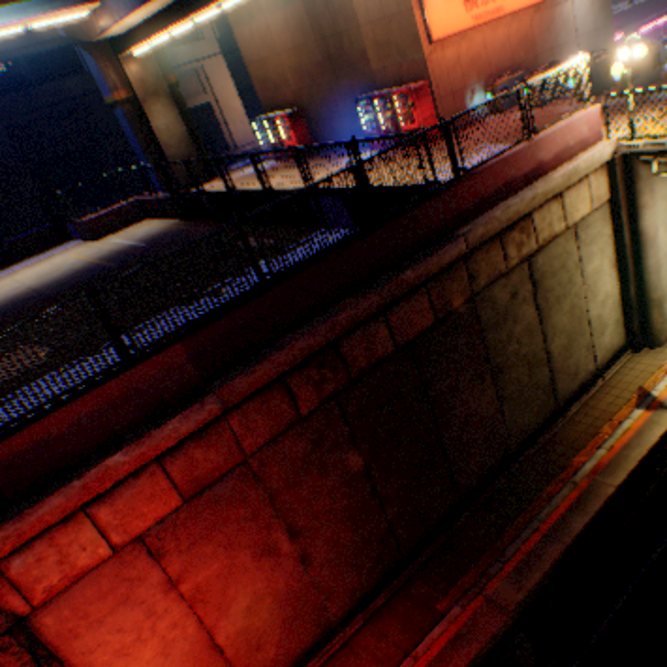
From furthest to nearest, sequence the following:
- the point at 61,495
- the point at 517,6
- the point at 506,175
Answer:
1. the point at 517,6
2. the point at 506,175
3. the point at 61,495

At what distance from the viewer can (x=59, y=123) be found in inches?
1533

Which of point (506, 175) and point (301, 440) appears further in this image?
point (506, 175)

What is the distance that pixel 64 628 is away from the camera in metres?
9.24

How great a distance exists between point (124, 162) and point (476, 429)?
3409 cm

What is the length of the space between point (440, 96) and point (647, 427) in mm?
14183

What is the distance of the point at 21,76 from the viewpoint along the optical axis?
37725mm

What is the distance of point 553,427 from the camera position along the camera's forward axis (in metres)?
15.5

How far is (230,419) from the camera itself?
10.2 metres

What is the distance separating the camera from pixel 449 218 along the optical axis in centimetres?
1260

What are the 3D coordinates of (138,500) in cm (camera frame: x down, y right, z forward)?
(259, -291, 955)

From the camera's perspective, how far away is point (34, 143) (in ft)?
126

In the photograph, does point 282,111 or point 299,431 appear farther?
point 282,111

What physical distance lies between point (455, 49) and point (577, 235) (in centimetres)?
1090

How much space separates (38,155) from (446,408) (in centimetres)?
3382

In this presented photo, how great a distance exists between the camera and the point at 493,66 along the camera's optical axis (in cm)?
2355

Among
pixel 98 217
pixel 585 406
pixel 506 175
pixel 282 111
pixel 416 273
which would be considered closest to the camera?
pixel 416 273

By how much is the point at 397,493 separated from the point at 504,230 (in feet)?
20.7

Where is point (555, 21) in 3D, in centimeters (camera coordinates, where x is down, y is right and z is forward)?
(-1307, 947, 2516)

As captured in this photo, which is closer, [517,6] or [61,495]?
[61,495]

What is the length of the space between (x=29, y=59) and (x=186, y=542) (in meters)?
36.4

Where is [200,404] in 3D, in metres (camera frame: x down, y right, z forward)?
(1.15, -2.00, 9.70)

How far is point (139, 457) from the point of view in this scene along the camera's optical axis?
930 cm
